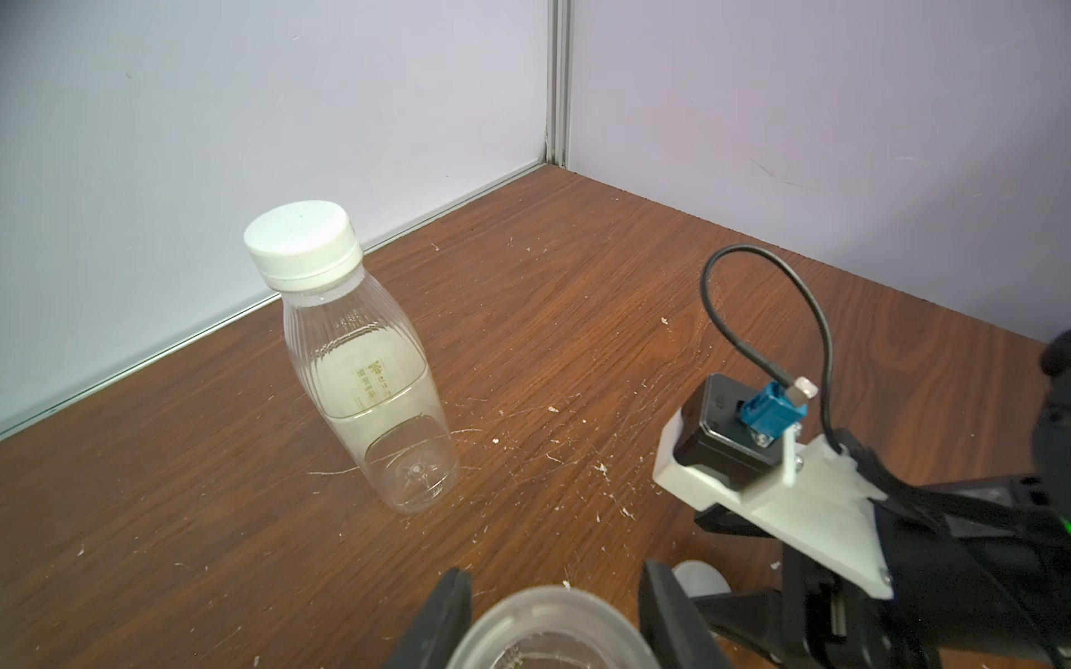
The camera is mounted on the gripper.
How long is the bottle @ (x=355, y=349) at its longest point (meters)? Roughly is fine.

0.20 m

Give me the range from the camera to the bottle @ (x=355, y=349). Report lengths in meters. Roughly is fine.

0.18 m

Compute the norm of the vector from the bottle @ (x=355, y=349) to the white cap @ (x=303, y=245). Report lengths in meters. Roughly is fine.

0.05 m

